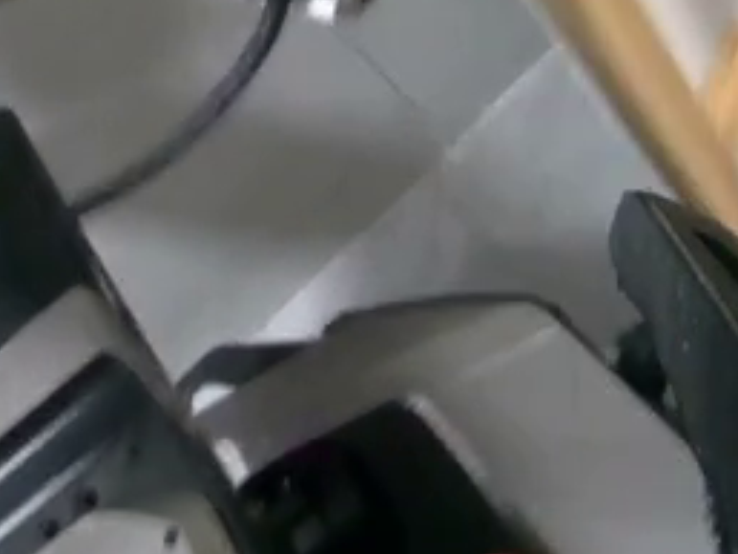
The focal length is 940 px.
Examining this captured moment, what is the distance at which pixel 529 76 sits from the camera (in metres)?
0.907

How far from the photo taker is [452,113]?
2.971ft

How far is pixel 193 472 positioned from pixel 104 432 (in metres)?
0.059

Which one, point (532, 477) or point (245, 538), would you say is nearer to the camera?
point (245, 538)

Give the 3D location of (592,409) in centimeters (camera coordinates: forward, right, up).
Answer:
(71.2, 15.3, -9.3)

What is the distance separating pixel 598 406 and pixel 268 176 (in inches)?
14.00

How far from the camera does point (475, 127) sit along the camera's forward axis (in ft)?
3.017

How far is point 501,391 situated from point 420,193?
284 millimetres

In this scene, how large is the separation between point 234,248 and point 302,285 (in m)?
0.100

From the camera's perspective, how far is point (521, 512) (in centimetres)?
65.7

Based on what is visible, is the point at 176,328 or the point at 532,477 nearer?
the point at 532,477

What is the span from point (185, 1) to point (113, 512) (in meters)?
0.398

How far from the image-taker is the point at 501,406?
0.696m

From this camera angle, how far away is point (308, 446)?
732 millimetres

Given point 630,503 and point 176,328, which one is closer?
point 630,503

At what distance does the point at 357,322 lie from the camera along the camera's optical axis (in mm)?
751

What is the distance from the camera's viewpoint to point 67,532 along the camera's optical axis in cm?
50.2

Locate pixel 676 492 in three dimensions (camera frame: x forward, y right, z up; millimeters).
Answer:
(698, 203, -146)

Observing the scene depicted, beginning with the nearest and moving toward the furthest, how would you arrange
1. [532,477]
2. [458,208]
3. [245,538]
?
[245,538]
[532,477]
[458,208]

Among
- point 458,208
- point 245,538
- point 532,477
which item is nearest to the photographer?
point 245,538

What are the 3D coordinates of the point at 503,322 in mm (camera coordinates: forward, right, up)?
(716, 94, -33)

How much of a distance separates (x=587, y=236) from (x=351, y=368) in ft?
0.764

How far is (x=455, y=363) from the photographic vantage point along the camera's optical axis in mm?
707
